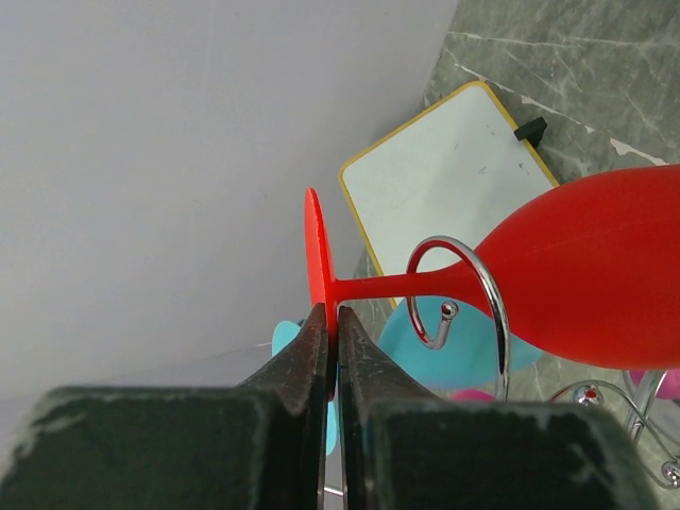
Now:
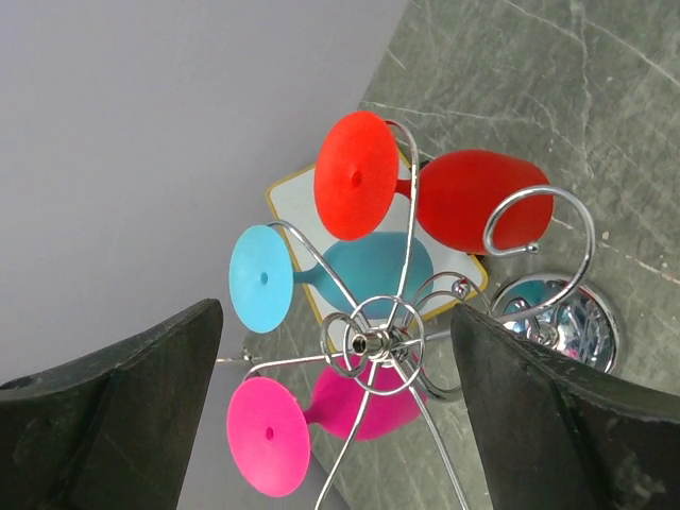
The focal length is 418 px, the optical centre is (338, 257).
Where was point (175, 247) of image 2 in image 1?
[252, 239]
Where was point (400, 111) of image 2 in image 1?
[500, 42]
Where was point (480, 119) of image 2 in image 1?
[624, 47]
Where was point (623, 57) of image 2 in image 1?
out of view
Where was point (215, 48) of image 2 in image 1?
[252, 15]
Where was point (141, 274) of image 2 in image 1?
[224, 270]
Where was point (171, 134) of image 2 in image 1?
[223, 127]
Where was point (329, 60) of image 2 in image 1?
out of view
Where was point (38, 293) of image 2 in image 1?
[133, 303]
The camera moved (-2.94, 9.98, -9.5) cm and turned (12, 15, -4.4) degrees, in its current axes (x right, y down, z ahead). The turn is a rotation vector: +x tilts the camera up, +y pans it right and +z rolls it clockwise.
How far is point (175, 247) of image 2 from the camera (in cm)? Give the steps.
Same point in image 1: (252, 239)
Lens distortion: small
Without the rotation = (252, 239) rotated by (-12, -15, 4.4) degrees = (125, 318)
Shift in y = 318 - 247 = 71 px
Pixels from centre = 318 - 257 = 61 px
Depth = (focal length * move down - pixels from centre * move ahead) / shift = (418 * 9.98 - 61 * (-9.5)) / 71 = (4171.64 - (-579.5)) / 71 = 4751.14 / 71 = 66.9 cm
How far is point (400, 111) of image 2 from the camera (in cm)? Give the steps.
Same point in image 1: (500, 42)
Lens distortion: small
Without the rotation = (500, 42) rotated by (-12, -15, 4.4) degrees = (386, 160)
Shift in y = 160 - 111 = 49 px
Pixels from centre = 160 - 257 = -97 px
Depth = (focal length * move down - pixels from centre * move ahead) / shift = (418 * 9.98 - (-97) * (-9.5)) / 49 = (4171.64 - 921.5) / 49 = 3250.14 / 49 = 66.3 cm
